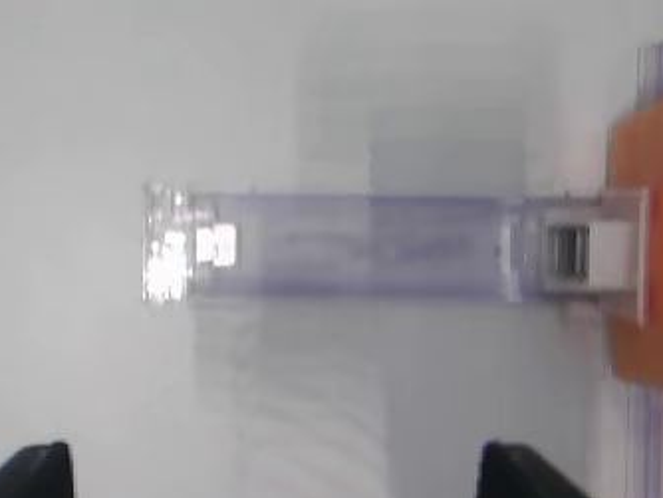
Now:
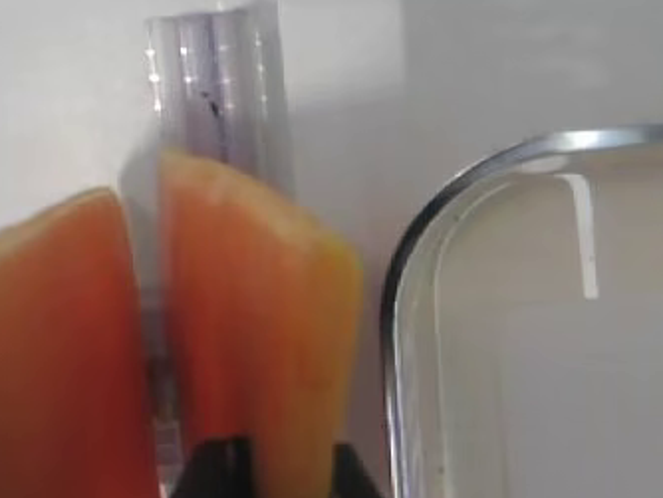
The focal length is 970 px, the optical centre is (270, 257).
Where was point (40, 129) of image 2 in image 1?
[572, 102]
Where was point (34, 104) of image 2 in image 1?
[571, 88]
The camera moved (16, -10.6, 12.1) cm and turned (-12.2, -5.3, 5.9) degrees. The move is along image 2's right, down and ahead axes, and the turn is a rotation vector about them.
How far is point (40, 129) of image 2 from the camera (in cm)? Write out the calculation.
Same point in image 1: (572, 102)
Lens distortion: small
Corrected for the turn = (572, 102) rotated by (12.2, 5.3, -5.9) degrees = (666, -169)
Parallax in x = 666 - 40 = 626 px
Pixels from centre = 666 - 270 = 396 px
Depth = (focal length * move right - pixels from centre * move ahead) / parallax = (970 * 16 - 396 * 12.1) / 626 = (15520 - 4791.6) / 626 = 10728.4 / 626 = 17.1 cm
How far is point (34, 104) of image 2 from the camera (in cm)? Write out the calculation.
Same point in image 1: (571, 88)
Lens distortion: small
Corrected for the turn = (571, 88) rotated by (12.2, 5.3, -5.9) degrees = (665, -186)
Parallax in x = 665 - 34 = 631 px
Pixels from centre = 665 - 270 = 395 px
Depth = (focal length * move right - pixels from centre * move ahead) / parallax = (970 * 16 - 395 * 12.1) / 631 = (15520 - 4779.5) / 631 = 10740.5 / 631 = 17.0 cm
